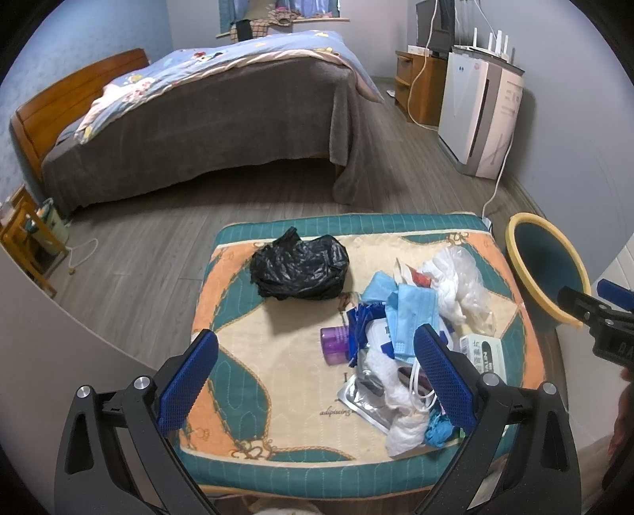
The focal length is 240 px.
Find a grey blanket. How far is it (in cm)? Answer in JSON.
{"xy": [296, 108], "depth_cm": 63.2}
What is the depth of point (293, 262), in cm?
34.5
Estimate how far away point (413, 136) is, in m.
1.226
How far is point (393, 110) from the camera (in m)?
1.561
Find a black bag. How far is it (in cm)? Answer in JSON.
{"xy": [291, 267], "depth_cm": 33.7}
